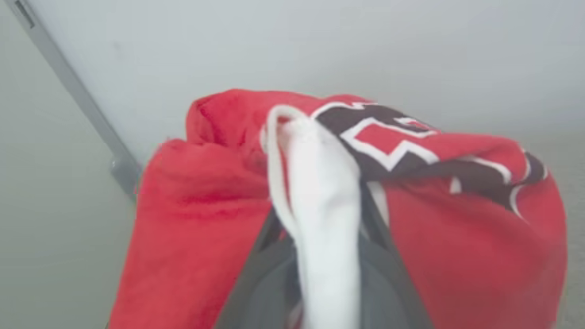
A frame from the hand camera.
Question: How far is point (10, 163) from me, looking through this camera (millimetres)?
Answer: 534 mm.

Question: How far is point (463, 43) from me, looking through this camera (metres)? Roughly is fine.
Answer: 0.46 m.

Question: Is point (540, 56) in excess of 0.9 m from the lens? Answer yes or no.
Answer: No.

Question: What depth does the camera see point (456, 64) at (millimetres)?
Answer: 478 mm.

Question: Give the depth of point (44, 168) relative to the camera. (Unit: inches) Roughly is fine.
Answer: 23 in.

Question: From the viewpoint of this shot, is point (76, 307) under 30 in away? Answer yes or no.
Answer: Yes.

